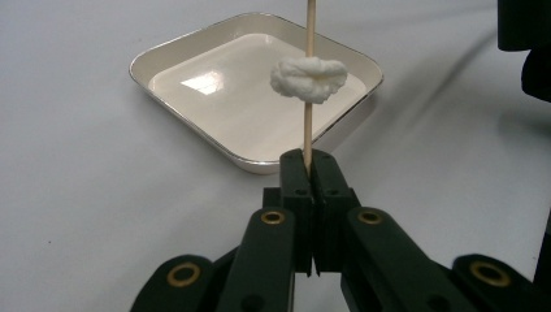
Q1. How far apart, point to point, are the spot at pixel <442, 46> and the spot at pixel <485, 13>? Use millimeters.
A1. 133

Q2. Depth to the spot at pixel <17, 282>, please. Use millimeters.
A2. 121

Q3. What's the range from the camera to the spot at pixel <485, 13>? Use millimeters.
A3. 359

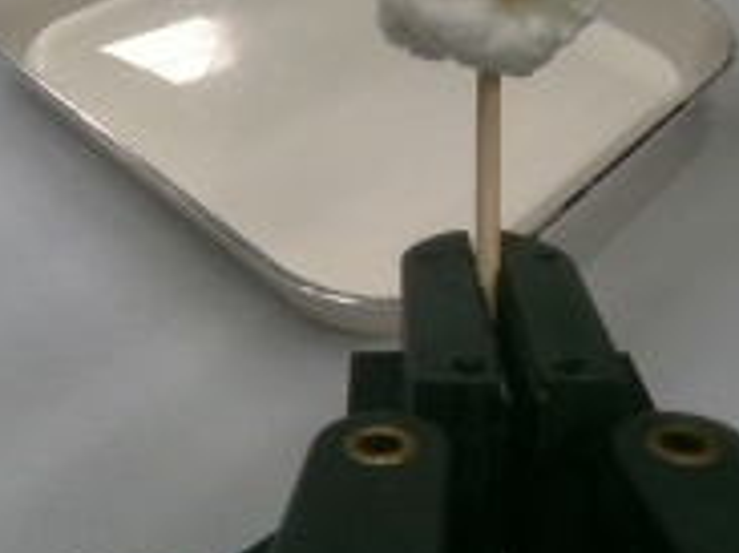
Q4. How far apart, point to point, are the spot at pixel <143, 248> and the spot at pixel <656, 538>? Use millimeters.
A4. 142

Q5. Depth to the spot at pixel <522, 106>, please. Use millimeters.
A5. 221

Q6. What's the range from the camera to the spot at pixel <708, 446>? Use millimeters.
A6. 70

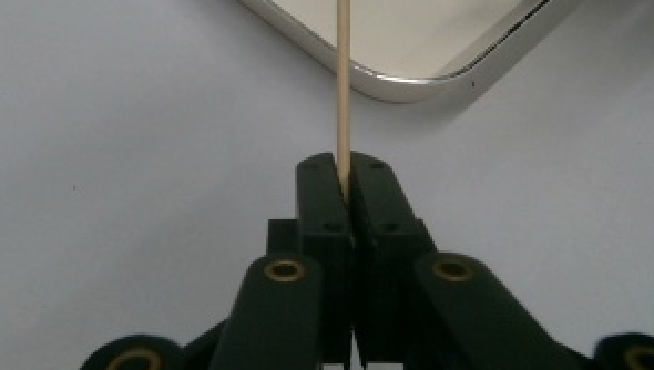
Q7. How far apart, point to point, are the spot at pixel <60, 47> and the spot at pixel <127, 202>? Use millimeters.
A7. 74

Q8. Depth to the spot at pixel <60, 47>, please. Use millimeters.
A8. 170

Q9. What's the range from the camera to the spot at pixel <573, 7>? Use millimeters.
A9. 210

